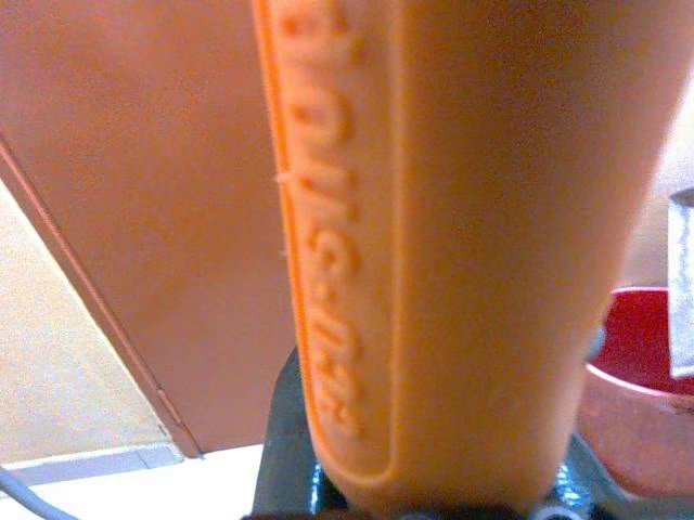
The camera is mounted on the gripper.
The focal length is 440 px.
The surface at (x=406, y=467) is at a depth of 6.3 centimeters.
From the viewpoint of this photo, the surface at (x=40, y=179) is 76.9 centimeters away.
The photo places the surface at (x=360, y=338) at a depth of 5.8 centimeters.
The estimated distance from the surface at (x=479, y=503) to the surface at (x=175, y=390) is 101.9 centimeters.
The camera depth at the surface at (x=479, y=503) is 6.4 centimeters.
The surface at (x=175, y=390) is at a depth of 96.3 centimeters.
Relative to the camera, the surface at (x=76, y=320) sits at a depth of 95.8 centimeters.
